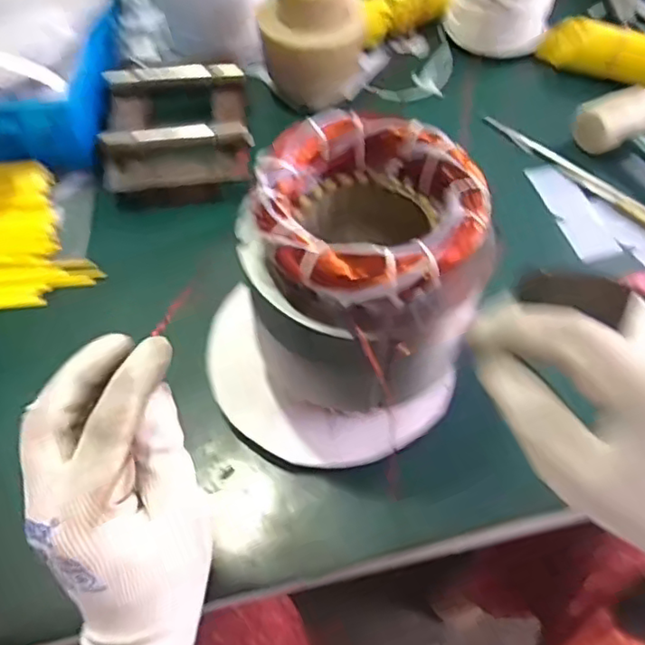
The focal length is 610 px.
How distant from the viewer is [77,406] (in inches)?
10.24

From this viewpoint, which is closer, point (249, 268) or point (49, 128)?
point (249, 268)

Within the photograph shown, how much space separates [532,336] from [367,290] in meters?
0.12

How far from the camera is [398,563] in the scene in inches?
17.29

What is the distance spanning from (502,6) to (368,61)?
0.16 metres

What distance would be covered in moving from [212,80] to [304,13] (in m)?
0.12

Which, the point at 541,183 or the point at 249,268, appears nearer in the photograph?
the point at 249,268

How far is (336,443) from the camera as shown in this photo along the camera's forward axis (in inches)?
18.00

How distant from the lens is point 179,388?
0.47 meters

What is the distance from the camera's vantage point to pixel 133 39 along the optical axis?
2.455 ft

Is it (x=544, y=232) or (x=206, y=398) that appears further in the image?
(x=544, y=232)

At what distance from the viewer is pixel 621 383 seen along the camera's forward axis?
0.719ft

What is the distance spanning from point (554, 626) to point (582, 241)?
42.1cm

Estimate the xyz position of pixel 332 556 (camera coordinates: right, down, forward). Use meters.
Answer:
(0.007, 0.170, 0.439)

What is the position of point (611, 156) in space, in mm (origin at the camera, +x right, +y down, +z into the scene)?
(319, -182, 664)

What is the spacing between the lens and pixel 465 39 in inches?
29.31

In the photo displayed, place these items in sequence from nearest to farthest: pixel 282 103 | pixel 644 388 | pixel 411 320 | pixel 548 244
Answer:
1. pixel 644 388
2. pixel 411 320
3. pixel 548 244
4. pixel 282 103

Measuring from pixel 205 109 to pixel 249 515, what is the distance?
41.3 centimetres

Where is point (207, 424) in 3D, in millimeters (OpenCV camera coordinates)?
(-87, 78, 464)

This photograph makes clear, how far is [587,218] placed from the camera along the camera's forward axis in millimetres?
595

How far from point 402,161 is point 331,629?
40.81 inches

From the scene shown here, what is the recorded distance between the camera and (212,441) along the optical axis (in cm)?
46.2

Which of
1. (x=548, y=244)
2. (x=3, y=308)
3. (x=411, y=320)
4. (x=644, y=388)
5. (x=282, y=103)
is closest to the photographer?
(x=644, y=388)
